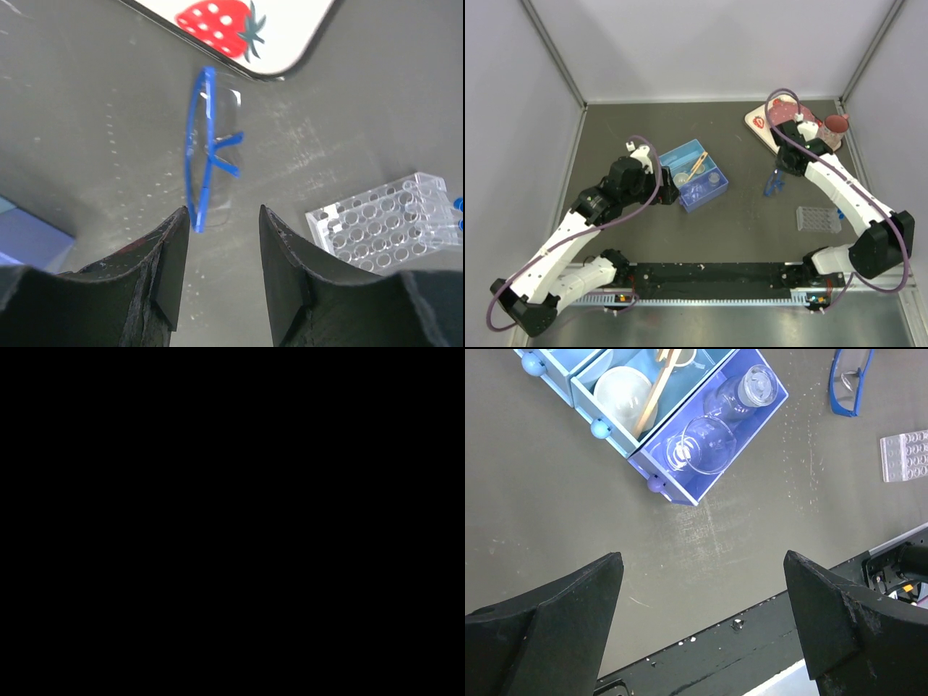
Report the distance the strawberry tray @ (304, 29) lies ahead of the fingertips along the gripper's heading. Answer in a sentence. The approach depth from the fingertips to the strawberry tray @ (304, 29) is about 20.2 centimeters.
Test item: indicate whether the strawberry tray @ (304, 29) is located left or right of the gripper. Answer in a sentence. To center on the strawberry tray @ (304, 29), the arm must translate right.
